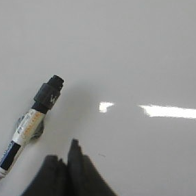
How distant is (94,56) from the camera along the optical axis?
376 mm

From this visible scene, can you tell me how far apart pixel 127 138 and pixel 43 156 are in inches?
3.64

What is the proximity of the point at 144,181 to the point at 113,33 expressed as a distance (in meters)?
0.164

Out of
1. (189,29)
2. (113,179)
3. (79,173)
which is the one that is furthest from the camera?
(189,29)

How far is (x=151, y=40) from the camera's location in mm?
383

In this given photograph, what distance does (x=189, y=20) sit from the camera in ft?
1.275

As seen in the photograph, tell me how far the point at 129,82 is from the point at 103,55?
0.134 ft

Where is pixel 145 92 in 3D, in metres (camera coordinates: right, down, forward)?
(0.052, -0.006, 0.374)

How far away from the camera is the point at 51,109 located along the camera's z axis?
0.364 meters

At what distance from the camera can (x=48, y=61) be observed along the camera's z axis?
1.217 feet

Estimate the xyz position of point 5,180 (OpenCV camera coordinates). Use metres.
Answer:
(-0.099, 0.088, 0.353)

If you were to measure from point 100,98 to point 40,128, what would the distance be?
73 mm

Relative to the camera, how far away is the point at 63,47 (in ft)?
1.228

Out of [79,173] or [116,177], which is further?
[116,177]

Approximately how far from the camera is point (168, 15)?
388mm

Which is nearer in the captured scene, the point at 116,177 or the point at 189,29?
the point at 116,177

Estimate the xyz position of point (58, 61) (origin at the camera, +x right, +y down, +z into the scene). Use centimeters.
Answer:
(-4.4, -4.1, 37.2)

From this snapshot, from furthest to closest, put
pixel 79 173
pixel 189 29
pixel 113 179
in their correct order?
pixel 189 29 > pixel 113 179 > pixel 79 173

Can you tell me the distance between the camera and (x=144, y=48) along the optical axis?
1.249ft

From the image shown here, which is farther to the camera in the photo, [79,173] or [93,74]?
[93,74]

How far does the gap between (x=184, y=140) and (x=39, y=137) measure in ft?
0.510

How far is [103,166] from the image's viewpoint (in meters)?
0.361

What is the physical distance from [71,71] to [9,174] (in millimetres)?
130
